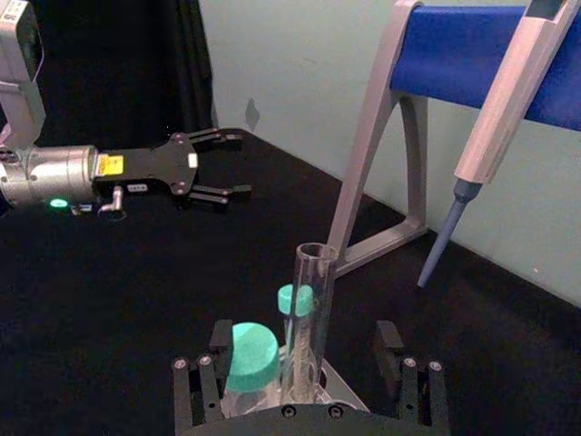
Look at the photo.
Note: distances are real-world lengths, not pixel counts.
Going straight from the spot at pixel <84, 417> to the spot at pixel <401, 30> covers 399 mm.
The spot at pixel <68, 304> appears at a camera distance of 371 mm.
By my estimate, the spot at pixel <424, 218> is 461 mm from the camera.
Of the two, the spot at pixel <212, 266> and the spot at pixel <84, 417>, the one nearest the camera is the spot at pixel <84, 417>.
Relative to the camera, the spot at pixel <29, 316> sits at a depth of 357 mm.
